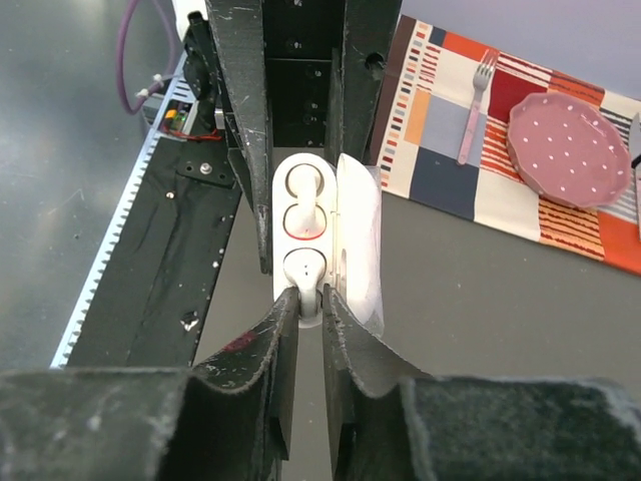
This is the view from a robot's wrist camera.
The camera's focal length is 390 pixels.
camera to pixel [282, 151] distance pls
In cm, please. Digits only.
21
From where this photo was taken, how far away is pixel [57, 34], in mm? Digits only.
506
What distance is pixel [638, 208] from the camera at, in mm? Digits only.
572
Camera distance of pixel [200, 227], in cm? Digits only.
45
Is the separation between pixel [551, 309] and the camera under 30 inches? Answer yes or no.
Yes.
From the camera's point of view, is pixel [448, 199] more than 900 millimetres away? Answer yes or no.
No.
